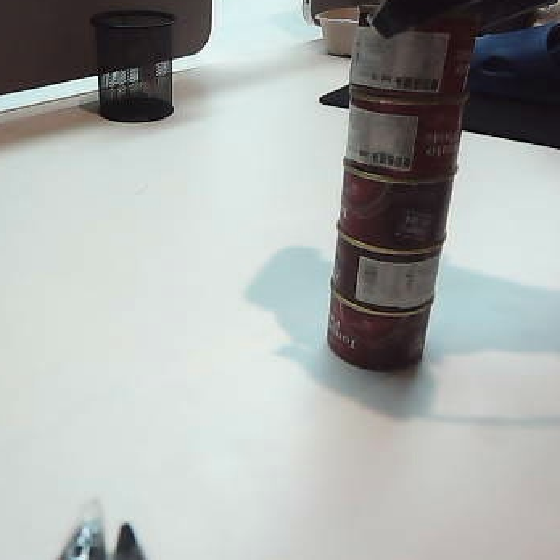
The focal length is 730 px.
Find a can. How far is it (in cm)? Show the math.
Position in the image: (398, 134)
Opposite edges: (349, 129), (458, 138)
Span in pixels = sqrt((458 - 349)^2 + (138 - 129)^2) = 109 px
Physical span ≈ 4.8 cm
Distance = focal length * physical span / span in pixels = 730 * 4.8 / 109 = 32.1 cm
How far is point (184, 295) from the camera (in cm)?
45.9
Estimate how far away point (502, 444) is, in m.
0.339
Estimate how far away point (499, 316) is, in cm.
43.4
